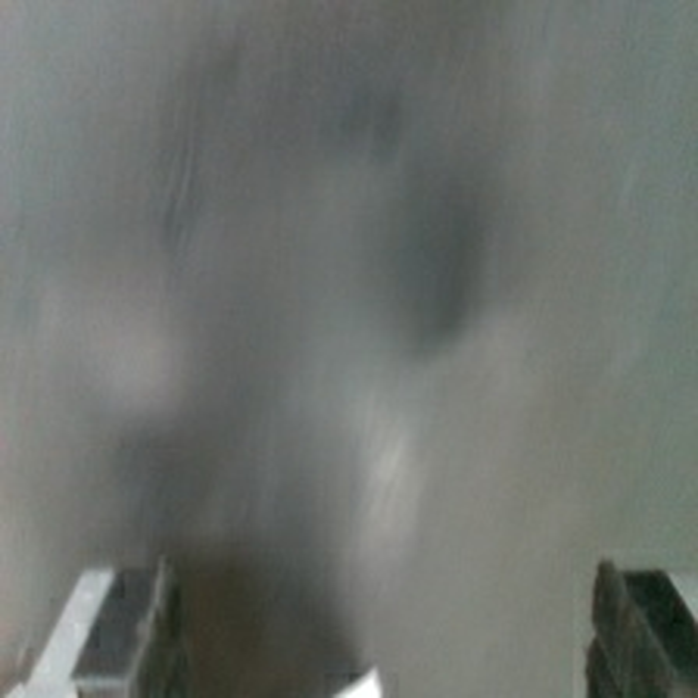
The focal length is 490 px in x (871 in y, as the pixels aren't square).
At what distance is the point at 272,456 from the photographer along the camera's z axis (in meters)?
0.095

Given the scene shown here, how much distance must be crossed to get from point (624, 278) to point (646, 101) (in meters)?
0.022

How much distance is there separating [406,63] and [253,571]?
62 millimetres

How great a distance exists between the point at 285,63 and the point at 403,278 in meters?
0.032

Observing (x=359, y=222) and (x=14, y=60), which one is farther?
(x=359, y=222)

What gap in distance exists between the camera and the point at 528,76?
0.305 feet

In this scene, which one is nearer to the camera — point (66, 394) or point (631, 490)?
point (66, 394)

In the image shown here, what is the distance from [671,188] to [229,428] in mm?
100

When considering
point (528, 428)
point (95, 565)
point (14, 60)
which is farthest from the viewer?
point (528, 428)

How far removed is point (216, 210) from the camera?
3.20 inches

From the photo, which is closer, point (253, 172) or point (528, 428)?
point (253, 172)

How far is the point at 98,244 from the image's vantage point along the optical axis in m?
0.077

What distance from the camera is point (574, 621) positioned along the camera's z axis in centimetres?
13.5

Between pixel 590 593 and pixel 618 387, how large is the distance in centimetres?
3.6

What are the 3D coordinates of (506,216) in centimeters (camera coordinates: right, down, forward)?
(3.1, -1.4, 9.9)

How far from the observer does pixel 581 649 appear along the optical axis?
0.139m

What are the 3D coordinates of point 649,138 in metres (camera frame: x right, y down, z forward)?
(0.063, -0.025, 0.105)

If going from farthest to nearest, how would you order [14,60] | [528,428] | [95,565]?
[528,428] → [95,565] → [14,60]

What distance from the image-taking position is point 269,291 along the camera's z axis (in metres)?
0.087

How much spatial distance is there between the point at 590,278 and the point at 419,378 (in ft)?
0.136

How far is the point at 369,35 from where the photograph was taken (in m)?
0.082

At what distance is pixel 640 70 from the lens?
0.330ft

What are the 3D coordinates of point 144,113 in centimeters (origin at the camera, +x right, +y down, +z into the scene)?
(-3.2, -2.0, 7.5)
